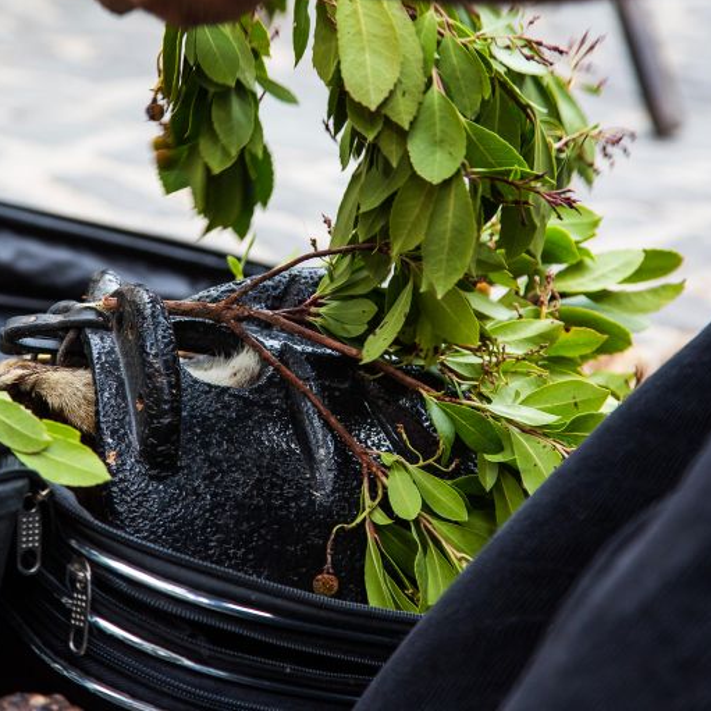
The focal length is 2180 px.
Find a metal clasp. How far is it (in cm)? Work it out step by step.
Position in the image: (78, 603)
Endpoints: (78, 557), (78, 654)
Apparent size = 654 - 557 = 97 px
Actual size ≈ 4.2 cm
Depth = focal length · actual size / apparent size = 2180 · 4.2 / 97 = 94.4 cm
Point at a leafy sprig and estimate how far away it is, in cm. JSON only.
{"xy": [433, 246], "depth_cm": 99.5}
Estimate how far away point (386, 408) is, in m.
1.047
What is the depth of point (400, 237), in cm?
100.5
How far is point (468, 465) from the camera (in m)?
1.054
